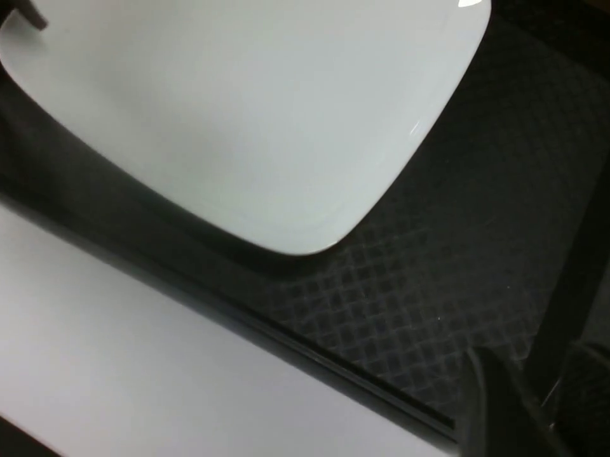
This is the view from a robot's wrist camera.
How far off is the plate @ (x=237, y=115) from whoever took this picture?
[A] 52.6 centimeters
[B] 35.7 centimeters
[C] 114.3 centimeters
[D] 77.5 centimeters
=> [B]
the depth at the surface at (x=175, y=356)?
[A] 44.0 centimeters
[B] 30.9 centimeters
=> [B]
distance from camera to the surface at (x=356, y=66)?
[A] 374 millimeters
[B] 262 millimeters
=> [A]
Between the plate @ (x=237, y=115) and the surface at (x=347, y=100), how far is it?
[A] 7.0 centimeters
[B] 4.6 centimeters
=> [A]
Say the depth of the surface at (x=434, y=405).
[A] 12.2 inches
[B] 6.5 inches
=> [A]
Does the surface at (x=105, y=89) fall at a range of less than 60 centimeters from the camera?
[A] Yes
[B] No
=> [A]
